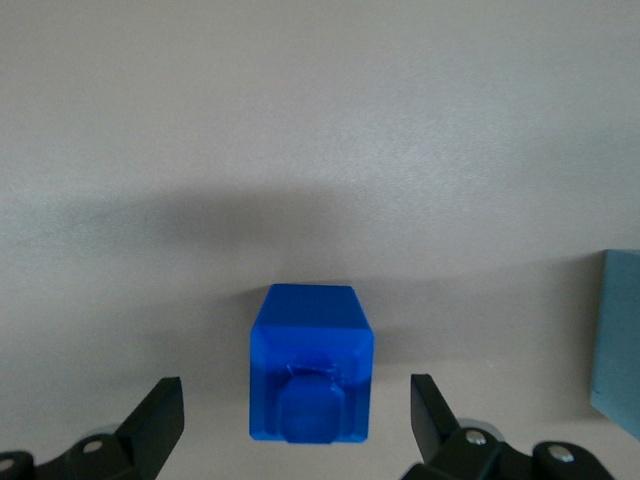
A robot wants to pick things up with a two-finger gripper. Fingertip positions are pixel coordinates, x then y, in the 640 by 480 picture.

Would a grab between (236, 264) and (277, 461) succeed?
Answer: Yes

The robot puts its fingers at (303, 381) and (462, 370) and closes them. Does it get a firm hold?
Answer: No

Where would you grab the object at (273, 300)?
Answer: [[231, 363], [392, 364]]

